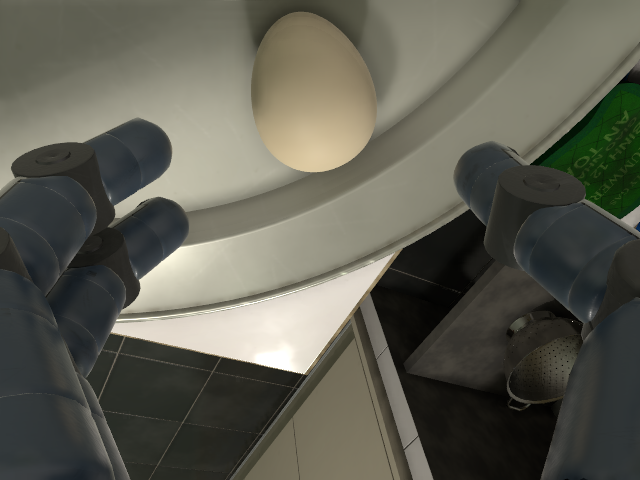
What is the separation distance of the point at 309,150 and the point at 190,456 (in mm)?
1938

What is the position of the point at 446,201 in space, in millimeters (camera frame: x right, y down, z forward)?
(63, -19, 231)

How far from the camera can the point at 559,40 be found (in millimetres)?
193

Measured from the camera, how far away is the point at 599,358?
67 millimetres

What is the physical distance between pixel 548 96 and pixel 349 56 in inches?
3.92

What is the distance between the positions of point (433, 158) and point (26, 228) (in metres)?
0.178

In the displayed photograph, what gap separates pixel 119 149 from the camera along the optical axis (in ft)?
0.344

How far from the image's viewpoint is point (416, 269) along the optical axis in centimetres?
139.3

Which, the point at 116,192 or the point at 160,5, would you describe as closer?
the point at 116,192

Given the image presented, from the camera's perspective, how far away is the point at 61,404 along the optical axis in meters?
0.051

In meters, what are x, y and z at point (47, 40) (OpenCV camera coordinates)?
(-0.105, -0.077, 0.178)

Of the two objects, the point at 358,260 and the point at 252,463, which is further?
the point at 252,463

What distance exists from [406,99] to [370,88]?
48 mm

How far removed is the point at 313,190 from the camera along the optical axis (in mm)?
228

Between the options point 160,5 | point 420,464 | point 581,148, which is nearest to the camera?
point 160,5

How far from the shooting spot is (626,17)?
189 millimetres

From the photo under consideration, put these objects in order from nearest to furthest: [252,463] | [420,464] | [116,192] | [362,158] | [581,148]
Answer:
[116,192] → [362,158] → [581,148] → [420,464] → [252,463]

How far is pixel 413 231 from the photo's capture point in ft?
0.781

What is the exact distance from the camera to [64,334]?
90 millimetres

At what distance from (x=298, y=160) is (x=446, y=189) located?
88 mm

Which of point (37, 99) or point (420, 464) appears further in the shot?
point (420, 464)

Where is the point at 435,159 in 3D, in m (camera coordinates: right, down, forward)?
(0.055, -0.038, 0.219)

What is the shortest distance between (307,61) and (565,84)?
0.396 feet
